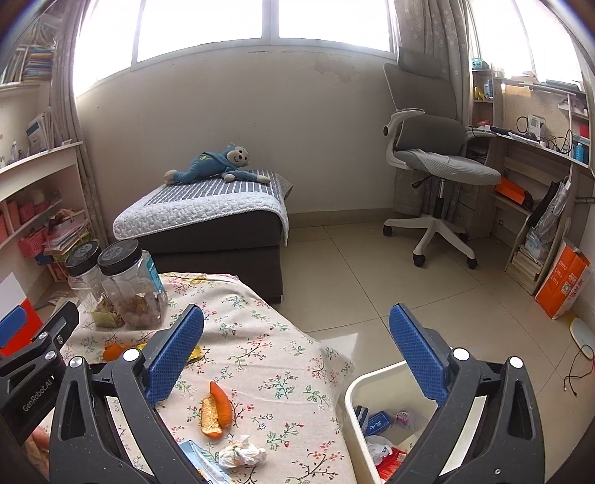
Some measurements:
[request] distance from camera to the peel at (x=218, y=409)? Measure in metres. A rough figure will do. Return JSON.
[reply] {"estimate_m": 0.23}
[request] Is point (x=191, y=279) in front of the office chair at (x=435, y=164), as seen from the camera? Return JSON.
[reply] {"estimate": true}
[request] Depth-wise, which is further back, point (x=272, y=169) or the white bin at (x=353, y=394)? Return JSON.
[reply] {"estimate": "point (x=272, y=169)"}
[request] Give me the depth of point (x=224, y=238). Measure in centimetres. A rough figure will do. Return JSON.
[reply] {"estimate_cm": 62}
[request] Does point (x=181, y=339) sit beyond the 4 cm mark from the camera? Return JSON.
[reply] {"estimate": true}
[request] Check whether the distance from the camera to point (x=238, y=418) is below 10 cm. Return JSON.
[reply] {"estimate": false}
